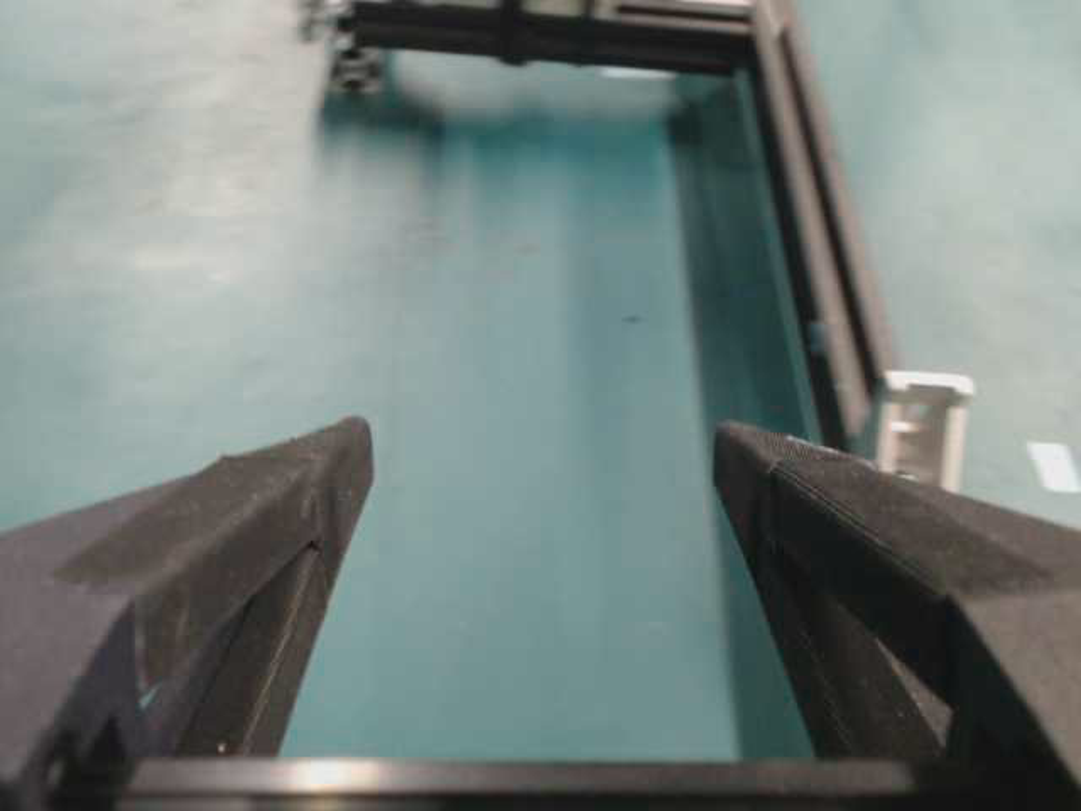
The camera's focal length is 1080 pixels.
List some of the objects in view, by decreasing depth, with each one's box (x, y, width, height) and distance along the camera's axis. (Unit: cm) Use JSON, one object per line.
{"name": "dark metal frame", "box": [338, 0, 557, 448], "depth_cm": 29.3}
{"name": "white plastic bracket", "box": [877, 372, 98, 120], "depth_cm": 26.1}

